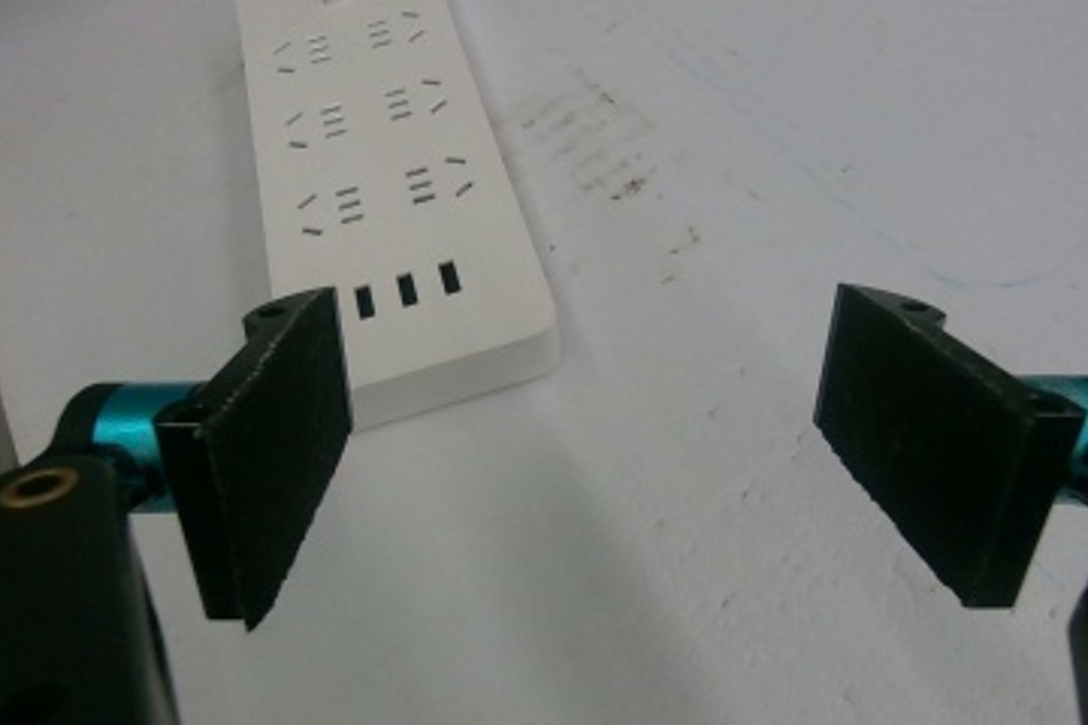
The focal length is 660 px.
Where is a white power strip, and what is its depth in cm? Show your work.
Pixel: (397, 228)
Endpoints: (268, 228), (497, 152)
Size in the image = √((497 − 268)² + (228 − 152)²) = 241 px
True size ≈ 8.3 cm
Depth = focal length × true size / size in the image = 660 × 8.3 / 241 = 22.7 cm
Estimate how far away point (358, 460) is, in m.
0.214
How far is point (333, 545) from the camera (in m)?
0.202
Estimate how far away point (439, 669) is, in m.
0.185
